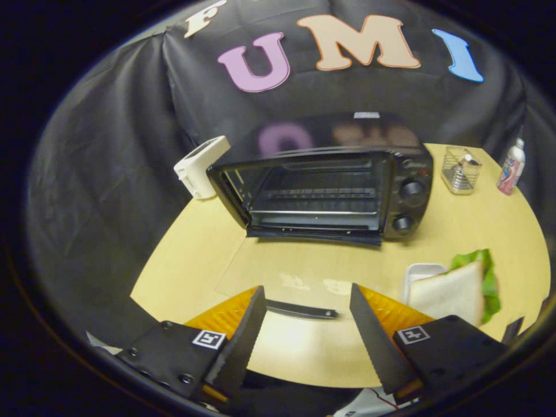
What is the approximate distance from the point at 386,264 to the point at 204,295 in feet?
1.212

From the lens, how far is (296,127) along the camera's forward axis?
13.14 inches

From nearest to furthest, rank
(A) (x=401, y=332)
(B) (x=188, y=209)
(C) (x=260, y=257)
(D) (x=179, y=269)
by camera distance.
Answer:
(A) (x=401, y=332) → (C) (x=260, y=257) → (D) (x=179, y=269) → (B) (x=188, y=209)

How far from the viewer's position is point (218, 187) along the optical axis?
0.307m

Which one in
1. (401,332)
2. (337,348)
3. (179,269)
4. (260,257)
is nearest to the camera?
(401,332)

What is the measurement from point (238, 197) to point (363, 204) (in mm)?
224

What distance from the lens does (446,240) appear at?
0.253m

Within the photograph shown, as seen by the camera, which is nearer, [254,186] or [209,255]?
[254,186]

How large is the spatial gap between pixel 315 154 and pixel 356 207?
14.7 cm

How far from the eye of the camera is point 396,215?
248 millimetres

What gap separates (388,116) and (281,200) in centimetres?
29.5

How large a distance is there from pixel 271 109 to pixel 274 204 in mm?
540

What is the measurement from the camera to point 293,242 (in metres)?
0.380

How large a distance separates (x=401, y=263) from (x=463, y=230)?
0.177 meters

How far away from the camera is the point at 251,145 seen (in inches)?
12.69

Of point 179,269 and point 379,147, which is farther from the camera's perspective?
point 179,269

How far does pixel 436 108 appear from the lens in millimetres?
401

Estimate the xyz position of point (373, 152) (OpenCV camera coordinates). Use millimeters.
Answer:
(110, -78, 195)

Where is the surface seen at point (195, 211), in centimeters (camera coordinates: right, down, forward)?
(-28.2, 0.7, 60.4)

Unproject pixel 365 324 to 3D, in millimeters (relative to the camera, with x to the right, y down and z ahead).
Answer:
(51, 84, 88)

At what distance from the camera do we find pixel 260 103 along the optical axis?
666 mm

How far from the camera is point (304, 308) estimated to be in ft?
0.809
